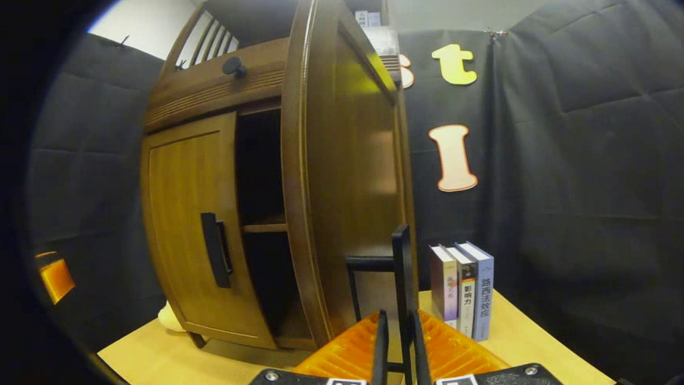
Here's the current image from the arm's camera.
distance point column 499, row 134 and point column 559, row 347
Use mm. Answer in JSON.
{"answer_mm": 941}

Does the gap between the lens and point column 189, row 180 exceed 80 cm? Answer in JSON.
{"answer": false}

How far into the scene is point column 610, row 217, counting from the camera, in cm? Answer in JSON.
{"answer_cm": 34.5}

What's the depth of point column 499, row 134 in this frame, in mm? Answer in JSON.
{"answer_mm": 883}

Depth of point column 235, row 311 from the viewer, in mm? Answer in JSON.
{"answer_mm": 390}

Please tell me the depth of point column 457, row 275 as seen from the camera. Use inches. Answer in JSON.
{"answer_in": 18.4}

